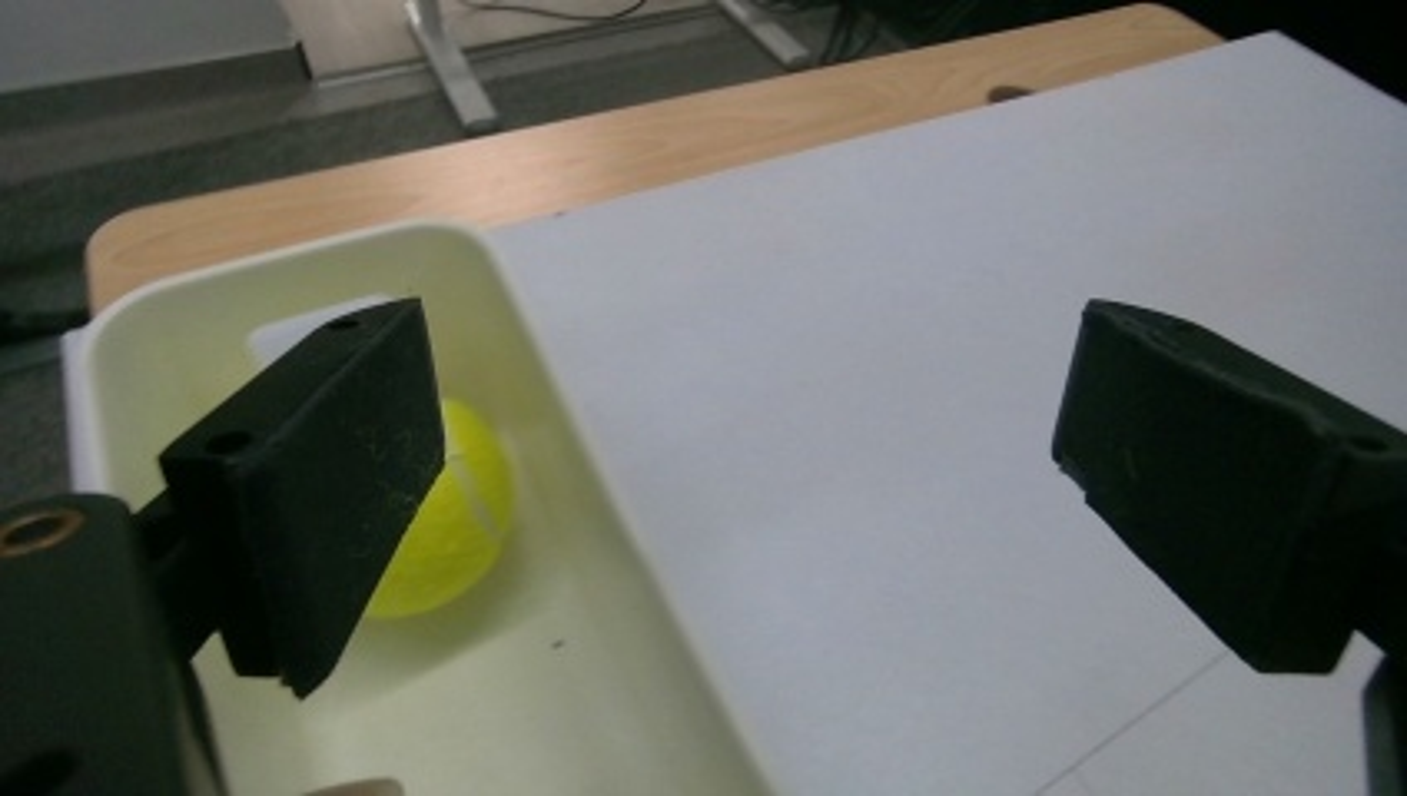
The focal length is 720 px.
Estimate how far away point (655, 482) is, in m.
0.269
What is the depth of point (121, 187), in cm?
131.9
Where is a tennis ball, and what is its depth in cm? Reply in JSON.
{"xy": [452, 542], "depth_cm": 18.9}
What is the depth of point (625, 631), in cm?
19.5
